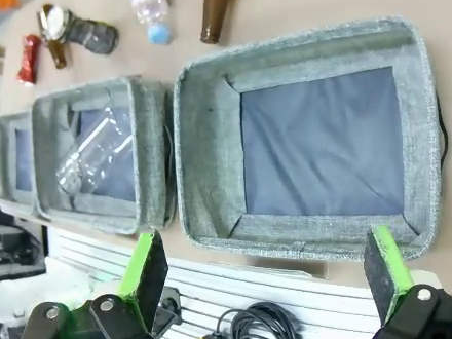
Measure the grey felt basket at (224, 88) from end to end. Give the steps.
Real span ≈ 22.2 cm
Endpoints: (304, 33), (311, 259)
Apparent span = sqrt((311 - 304)^2 + (259 - 33)^2) = 226 px
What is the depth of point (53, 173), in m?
0.643
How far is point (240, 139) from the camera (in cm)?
48.3
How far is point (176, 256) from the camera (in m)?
0.542
